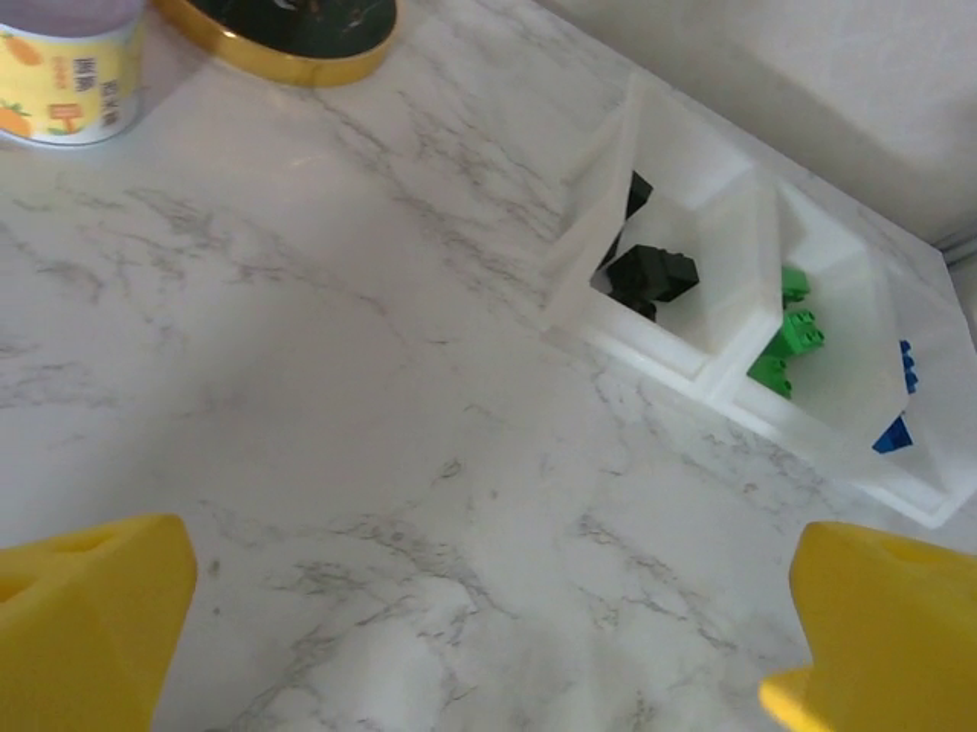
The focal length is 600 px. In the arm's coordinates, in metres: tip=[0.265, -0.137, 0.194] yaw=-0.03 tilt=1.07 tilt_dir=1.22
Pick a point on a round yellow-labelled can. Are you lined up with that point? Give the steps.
Round yellow-labelled can: pixel (69, 52)
Where the gripper would land, going straight down: (263, 613)
Offset right in the picture ≈ -0.119 m
Offset up in the picture ≈ 0.196 m
Picture right, in the arm's axes = (cos(yaw), sin(yaw)) = (cos(-0.03), sin(-0.03)) = (1.000, -0.030)
Picture up, in the arm's axes = (-sin(yaw), cos(yaw)) = (0.030, 1.000)
Move = offset right · picture right + offset up · picture up = -0.119 · (1.000, -0.030) + 0.196 · (0.030, 1.000) = (-0.113, 0.200) m
Target = tip + move = (0.265, -0.137) + (-0.113, 0.200) = (0.152, 0.063) m
Distance to move = √((-0.113)² + 0.200²) = 0.230 m
Lined up (within 0.02 m)? 0.230 ≥ 0.02, so no
